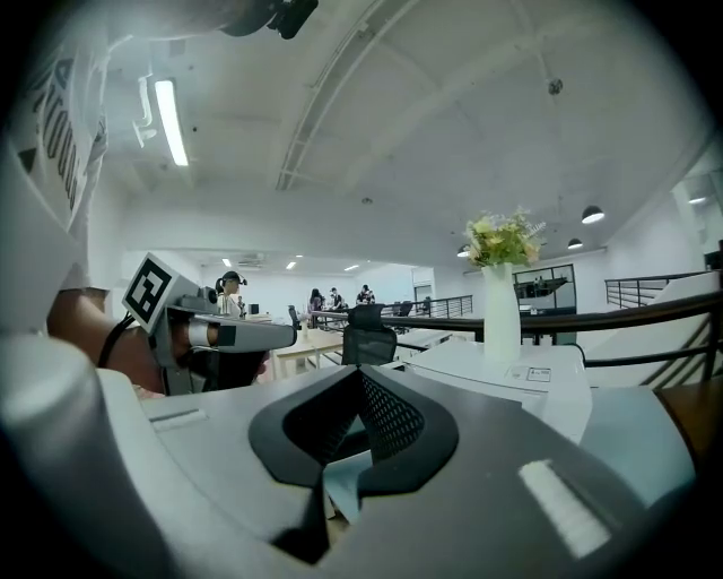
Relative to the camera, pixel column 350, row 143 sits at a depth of 2.20 meters.
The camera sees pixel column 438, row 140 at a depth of 2.10 meters.
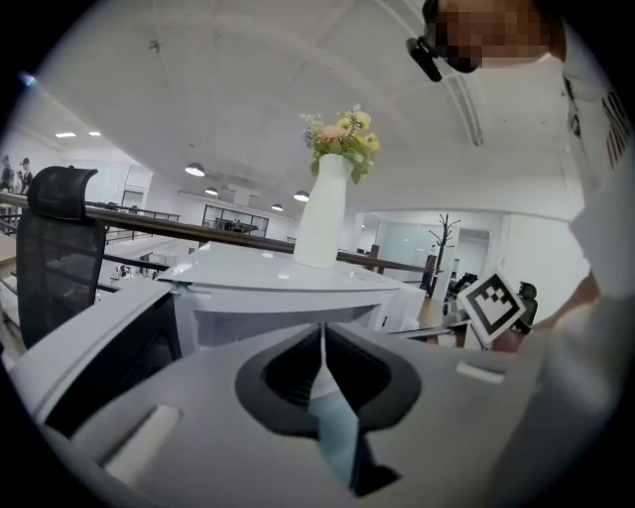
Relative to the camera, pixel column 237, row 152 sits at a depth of 3.48 meters.
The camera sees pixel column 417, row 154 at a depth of 2.55 meters.
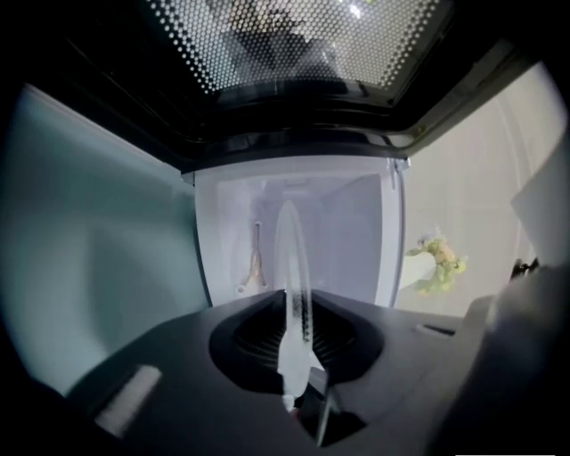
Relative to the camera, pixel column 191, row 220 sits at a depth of 0.15 meters.
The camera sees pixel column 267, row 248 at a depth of 0.35 meters.
